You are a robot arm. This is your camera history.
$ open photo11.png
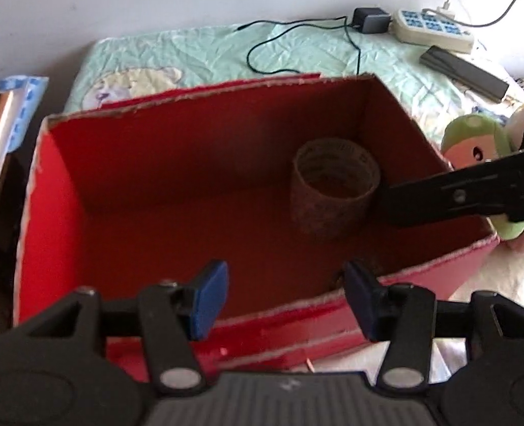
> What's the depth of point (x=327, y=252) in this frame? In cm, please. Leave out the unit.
33.7
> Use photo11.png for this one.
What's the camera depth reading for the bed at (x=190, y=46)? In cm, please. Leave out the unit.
57.8
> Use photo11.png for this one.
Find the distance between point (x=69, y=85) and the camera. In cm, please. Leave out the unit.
64.9
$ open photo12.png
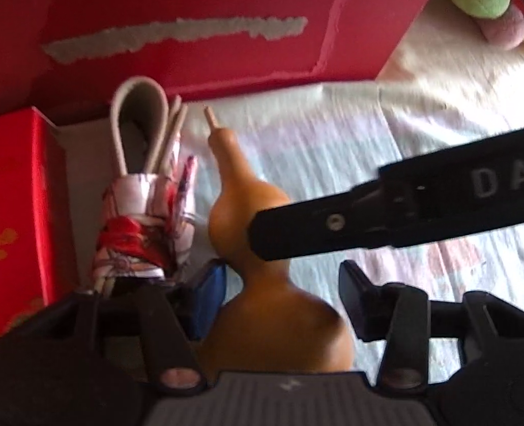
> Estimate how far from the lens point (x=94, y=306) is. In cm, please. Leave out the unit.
8.8
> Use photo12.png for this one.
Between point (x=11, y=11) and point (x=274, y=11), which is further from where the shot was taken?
point (x=274, y=11)
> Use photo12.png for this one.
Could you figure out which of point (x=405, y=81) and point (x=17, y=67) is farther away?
point (x=405, y=81)
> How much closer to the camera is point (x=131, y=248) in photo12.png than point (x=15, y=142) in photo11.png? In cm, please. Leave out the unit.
31.5
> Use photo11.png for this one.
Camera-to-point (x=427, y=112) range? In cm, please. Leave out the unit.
48.7
